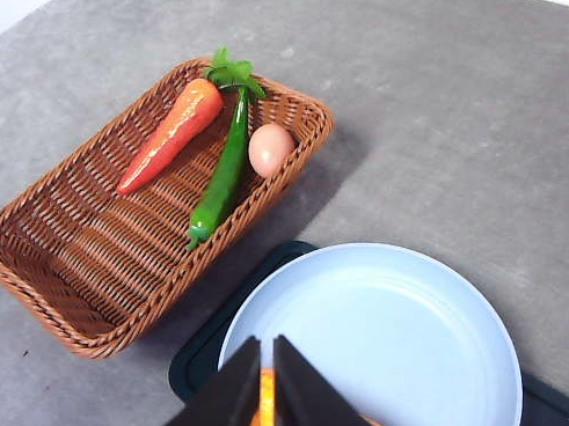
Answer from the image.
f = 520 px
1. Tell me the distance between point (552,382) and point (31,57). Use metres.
around 0.731 meters
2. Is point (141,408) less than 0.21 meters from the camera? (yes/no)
no
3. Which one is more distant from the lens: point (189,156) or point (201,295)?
point (189,156)
